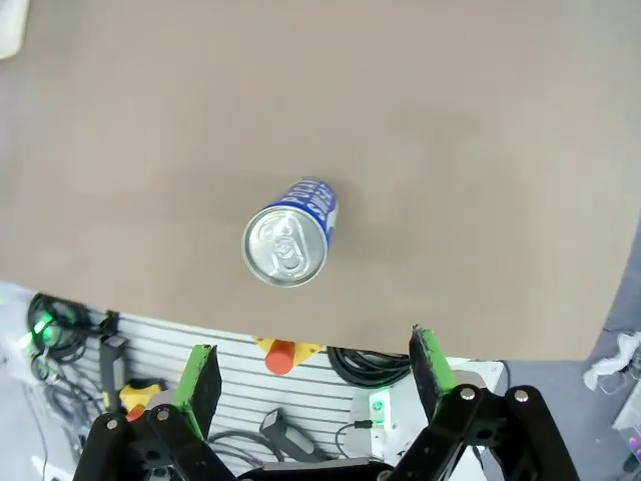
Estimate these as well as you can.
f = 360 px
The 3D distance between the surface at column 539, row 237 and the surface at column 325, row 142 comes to 243 mm.
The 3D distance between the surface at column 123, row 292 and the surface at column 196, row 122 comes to 223 mm.
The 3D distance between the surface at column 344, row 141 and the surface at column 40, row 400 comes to 986 mm.
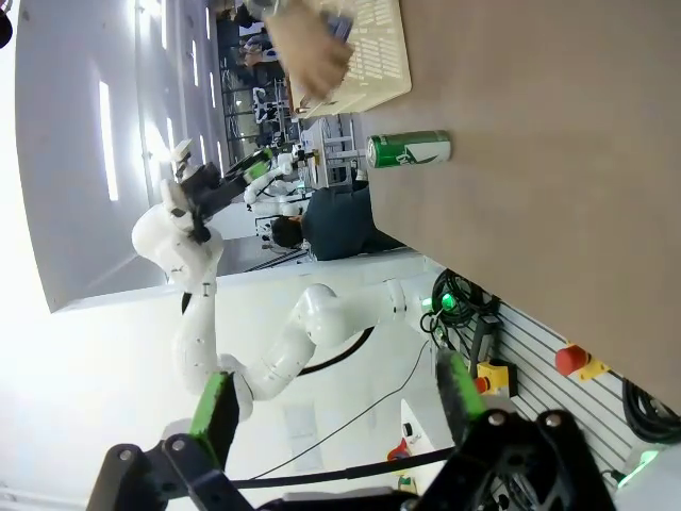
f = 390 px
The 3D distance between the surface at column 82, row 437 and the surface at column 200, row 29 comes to 6441 mm.
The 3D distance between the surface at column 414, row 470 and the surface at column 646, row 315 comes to 1082 mm.
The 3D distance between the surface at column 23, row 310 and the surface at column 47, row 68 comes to 1584 mm.
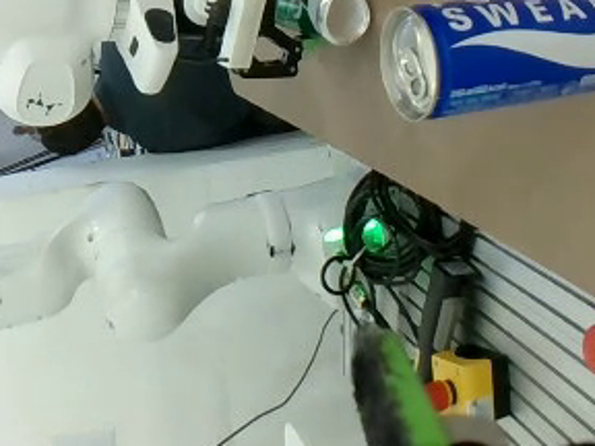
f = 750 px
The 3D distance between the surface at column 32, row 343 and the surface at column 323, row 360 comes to 805 mm.
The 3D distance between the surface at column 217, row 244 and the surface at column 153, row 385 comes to 1226 mm.
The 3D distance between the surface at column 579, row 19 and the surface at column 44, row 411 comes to 1979 mm.
